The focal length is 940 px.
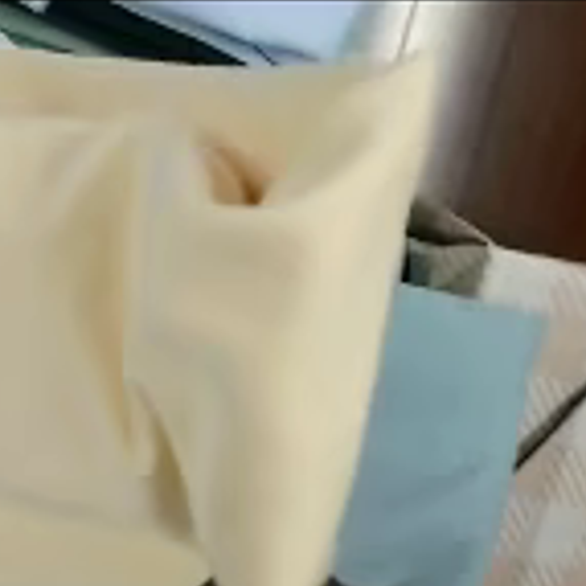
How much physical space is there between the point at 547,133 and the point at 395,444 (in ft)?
1.994

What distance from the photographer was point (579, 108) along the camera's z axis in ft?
3.015

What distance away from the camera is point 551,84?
911 mm

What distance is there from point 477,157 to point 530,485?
1.648 ft

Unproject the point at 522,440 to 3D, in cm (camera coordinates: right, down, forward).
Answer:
(11.0, 7.1, 45.1)

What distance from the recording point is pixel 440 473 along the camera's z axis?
387 mm

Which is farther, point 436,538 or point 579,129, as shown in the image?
point 579,129

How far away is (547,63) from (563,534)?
0.562 meters

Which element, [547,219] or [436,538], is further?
[547,219]

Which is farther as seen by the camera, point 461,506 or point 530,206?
point 530,206

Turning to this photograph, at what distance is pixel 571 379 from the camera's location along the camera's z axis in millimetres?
453

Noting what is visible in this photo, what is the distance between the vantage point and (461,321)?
40.1 cm

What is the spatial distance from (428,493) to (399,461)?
0.020m

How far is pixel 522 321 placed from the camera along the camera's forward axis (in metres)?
0.415

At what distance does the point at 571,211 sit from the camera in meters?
0.927

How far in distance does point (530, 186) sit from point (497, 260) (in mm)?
492

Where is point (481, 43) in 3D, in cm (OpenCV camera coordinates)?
(17.1, -22.6, 89.3)

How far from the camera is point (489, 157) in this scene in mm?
907

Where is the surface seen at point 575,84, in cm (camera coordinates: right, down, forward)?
(26.3, -19.3, 91.5)

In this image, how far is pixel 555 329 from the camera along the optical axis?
45.0 cm

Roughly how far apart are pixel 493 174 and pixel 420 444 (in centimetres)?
57.0
